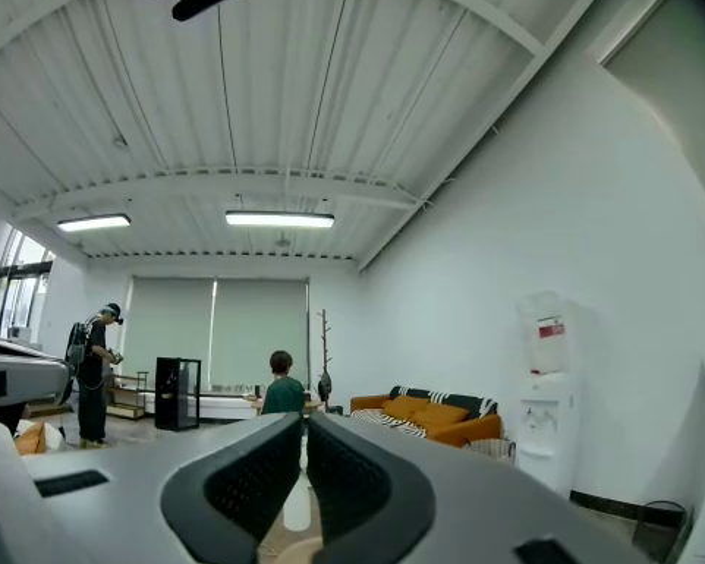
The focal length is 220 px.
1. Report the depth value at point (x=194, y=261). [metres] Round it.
About 3.3 metres
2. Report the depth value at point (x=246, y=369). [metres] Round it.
About 3.2 metres
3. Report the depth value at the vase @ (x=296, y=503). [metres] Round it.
About 0.5 metres
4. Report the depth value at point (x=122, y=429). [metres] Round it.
About 1.5 metres
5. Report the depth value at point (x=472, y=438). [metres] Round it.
About 1.3 metres
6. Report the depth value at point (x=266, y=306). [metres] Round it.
About 3.7 metres
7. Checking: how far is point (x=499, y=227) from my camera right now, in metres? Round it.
About 1.7 metres
